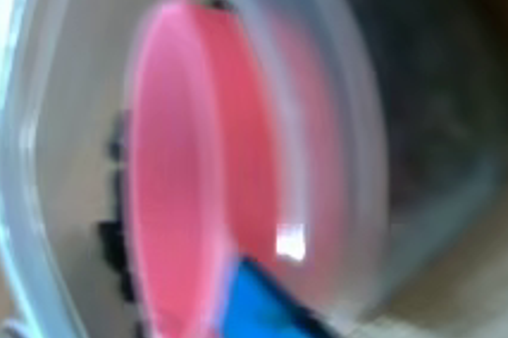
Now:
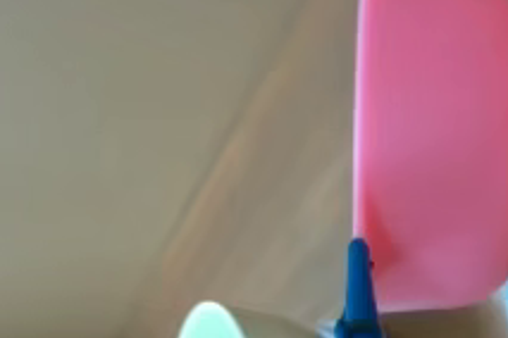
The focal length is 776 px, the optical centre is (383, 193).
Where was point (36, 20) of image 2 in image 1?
out of view
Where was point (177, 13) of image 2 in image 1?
out of view
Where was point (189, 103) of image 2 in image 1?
out of view
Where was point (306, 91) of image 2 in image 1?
out of view
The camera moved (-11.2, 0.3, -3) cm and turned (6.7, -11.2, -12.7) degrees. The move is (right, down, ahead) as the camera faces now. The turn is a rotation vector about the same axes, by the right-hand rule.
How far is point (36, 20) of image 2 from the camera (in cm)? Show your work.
Same point in image 1: out of view, so can't triangulate
Estimated depth ≈ 56.5 cm
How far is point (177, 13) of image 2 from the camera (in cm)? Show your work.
Same point in image 1: out of view, so can't triangulate
Estimated depth ≈ 59.2 cm
